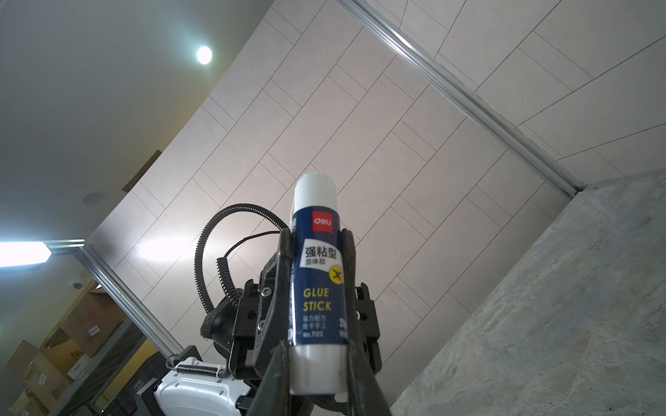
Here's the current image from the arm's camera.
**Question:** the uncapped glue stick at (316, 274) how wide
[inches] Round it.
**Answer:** Roughly 1 inch

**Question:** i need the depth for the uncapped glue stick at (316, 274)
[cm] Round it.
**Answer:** Roughly 10 centimetres

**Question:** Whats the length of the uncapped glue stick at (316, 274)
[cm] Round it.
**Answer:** Roughly 9 centimetres

